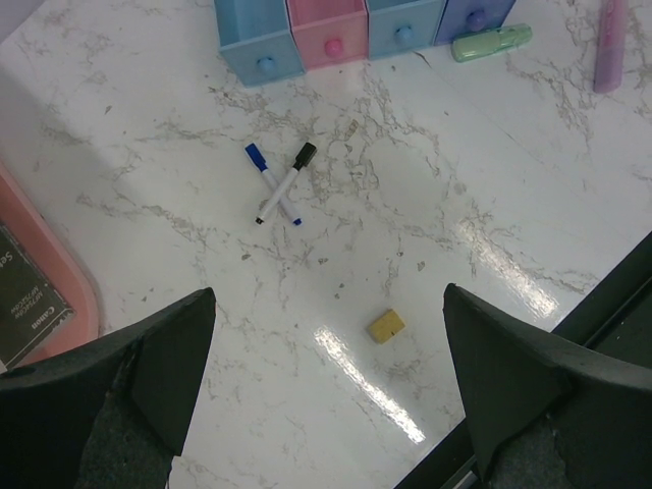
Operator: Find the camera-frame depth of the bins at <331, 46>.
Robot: around 41.3 centimeters
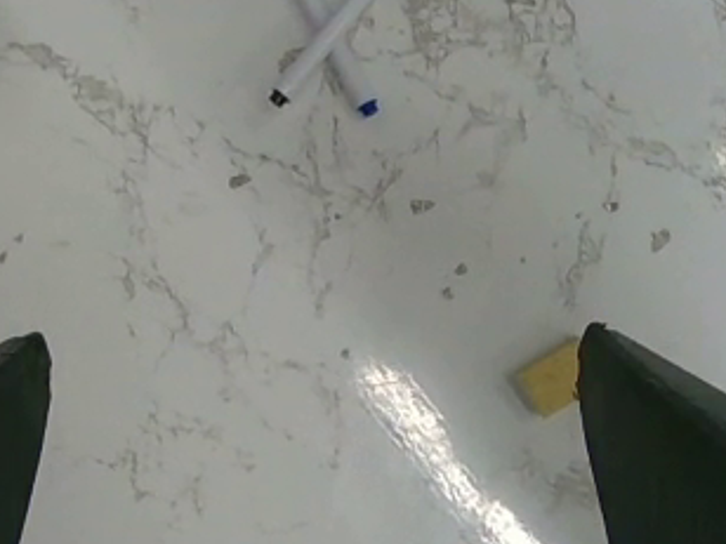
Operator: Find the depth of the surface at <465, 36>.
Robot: around 41.6 centimeters
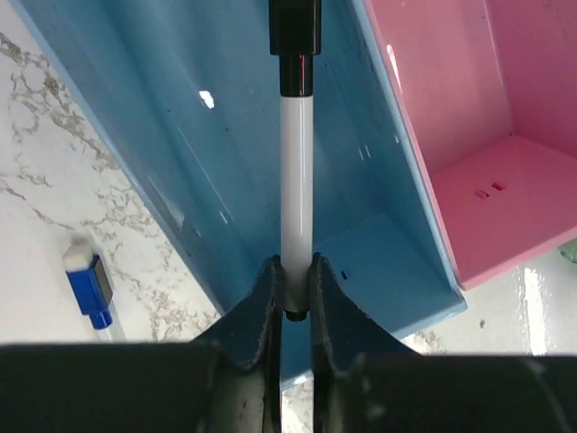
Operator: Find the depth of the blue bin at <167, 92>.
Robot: around 17.2 centimeters
